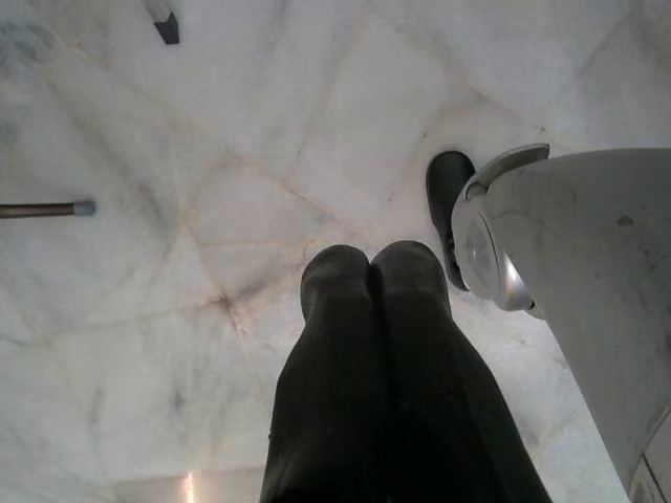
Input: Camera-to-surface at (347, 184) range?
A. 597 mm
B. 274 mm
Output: A
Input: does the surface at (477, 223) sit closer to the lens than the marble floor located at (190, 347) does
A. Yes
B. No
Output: A
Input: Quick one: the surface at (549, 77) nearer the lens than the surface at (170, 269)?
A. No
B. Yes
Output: B
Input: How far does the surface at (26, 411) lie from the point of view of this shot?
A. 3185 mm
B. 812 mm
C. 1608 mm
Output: B
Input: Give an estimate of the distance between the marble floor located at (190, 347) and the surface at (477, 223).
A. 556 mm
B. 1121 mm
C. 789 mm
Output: A
